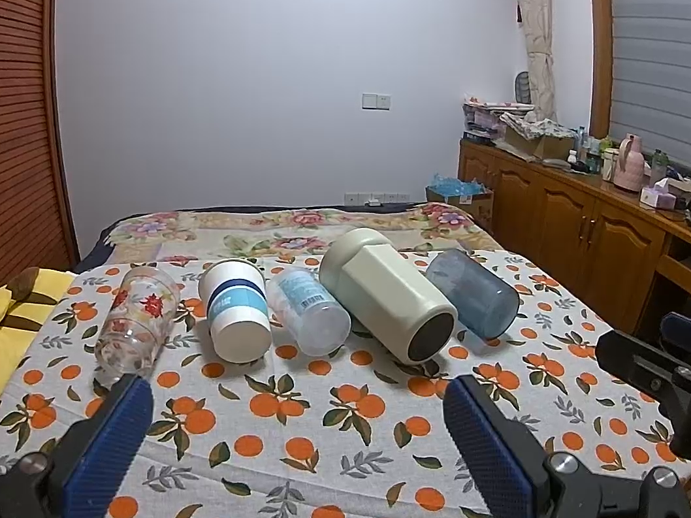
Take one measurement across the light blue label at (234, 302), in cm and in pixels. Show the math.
Physical size ≈ 5.1 cm
Edges: (209, 306), (264, 298)
Size in the image = √((264 − 209)² + (306 − 298)²) = 56 px
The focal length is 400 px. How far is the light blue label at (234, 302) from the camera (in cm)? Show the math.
Depth = focal length × physical size / size in the image = 400 × 5.1 / 56 = 36.4 cm
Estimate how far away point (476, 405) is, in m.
0.095
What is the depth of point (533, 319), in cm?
42.8
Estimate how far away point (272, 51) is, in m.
2.015
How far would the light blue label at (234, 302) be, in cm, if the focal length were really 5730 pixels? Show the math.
Depth = focal length × physical size / size in the image = 5730 × 5.1 / 56 = 521.8 cm
